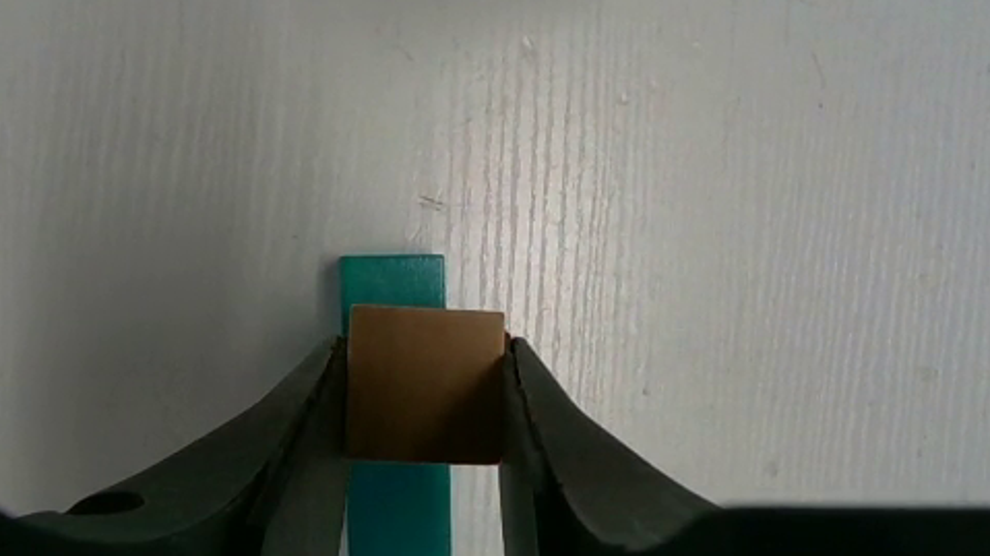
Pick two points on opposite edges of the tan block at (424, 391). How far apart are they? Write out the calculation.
Real span ≈ 2.6 cm
Edge pixels: (422, 462), (428, 307)
Span in the image = √((428 - 422)² + (462 - 307)²) = 155 px
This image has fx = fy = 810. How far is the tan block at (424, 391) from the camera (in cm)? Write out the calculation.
Distance = focal length × real span / span in the image = 810 × 2.6 / 155 = 13.6 cm
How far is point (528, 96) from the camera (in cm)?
21.7
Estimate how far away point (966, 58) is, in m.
0.23
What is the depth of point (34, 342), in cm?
20.2
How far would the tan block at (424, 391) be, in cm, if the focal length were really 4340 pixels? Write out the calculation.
Distance = focal length × real span / span in the image = 4340 × 2.6 / 155 = 72.8 cm
